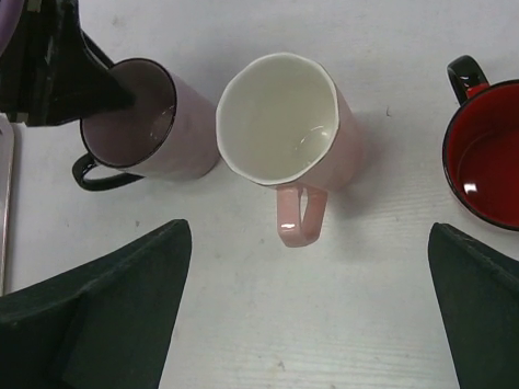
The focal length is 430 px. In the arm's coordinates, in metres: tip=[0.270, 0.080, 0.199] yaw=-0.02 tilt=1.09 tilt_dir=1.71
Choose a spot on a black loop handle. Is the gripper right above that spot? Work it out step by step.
Black loop handle: at (116, 180)
Going straight down, the gripper lands at: (391, 248)
Offset right in the image ≈ -0.250 m
Offset up in the image ≈ 0.064 m
Image right, in the arm's axes = (cos(yaw), sin(yaw)) = (cos(-0.02), sin(-0.02)) = (1.000, -0.020)
Image up, in the arm's axes = (-sin(yaw), cos(yaw)) = (0.020, 1.000)
Move = offset right * image right + offset up * image up = -0.250 * (1.000, -0.020) + 0.064 * (0.020, 1.000) = (-0.249, 0.069) m
Target = tip + move = (0.270, 0.080) + (-0.249, 0.069) = (0.021, 0.149) m
Distance to move = sqrt((-0.249)^2 + 0.069^2) = 0.258 m
Lined up (within 0.02 m)? 0.258 >= 0.02, so no
